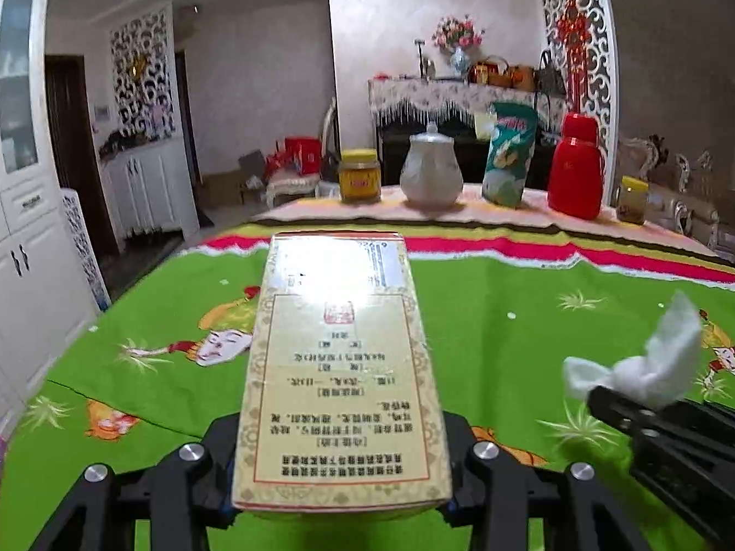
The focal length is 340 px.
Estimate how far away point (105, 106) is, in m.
2.314
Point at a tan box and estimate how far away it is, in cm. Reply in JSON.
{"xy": [342, 424], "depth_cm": 7.8}
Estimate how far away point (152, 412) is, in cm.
23.3
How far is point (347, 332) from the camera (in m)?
0.096
